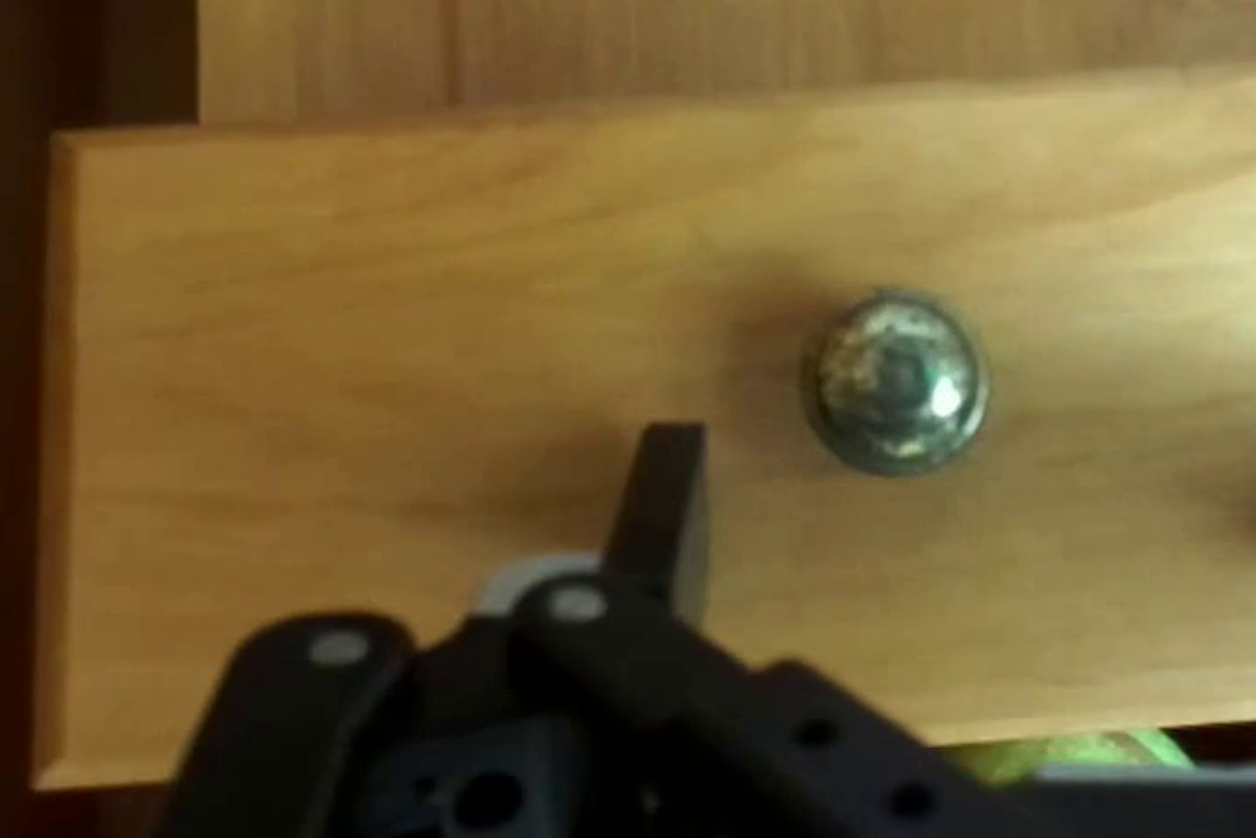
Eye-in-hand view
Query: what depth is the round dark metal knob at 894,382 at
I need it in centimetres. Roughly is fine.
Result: 16 centimetres
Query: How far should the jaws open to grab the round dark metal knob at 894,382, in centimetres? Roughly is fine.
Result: 2 centimetres
